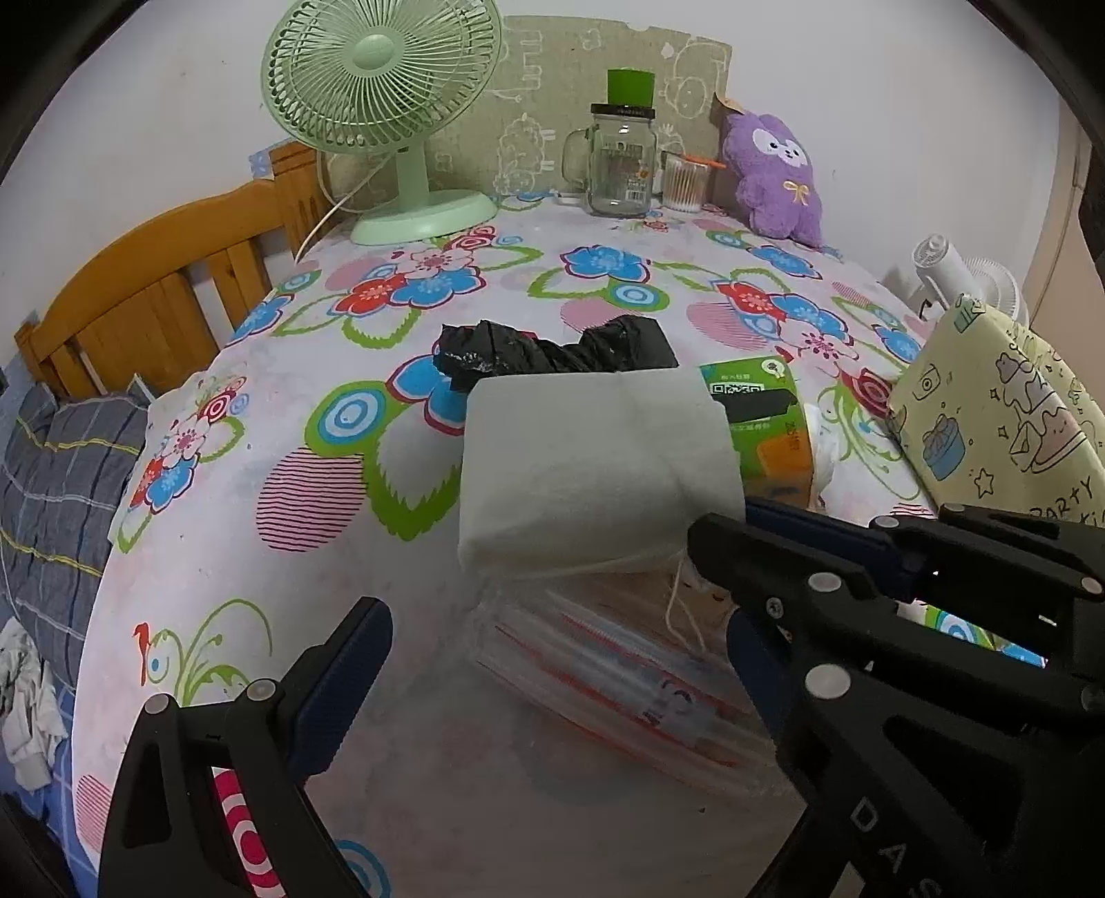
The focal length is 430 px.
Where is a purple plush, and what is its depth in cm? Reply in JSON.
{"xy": [777, 191], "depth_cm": 39.0}
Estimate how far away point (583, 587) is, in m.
0.133
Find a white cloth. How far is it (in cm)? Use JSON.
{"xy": [585, 472], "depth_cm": 11.5}
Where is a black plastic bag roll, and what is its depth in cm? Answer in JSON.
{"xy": [630, 341], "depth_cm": 17.4}
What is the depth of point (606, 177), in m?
0.378
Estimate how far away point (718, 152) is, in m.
0.454
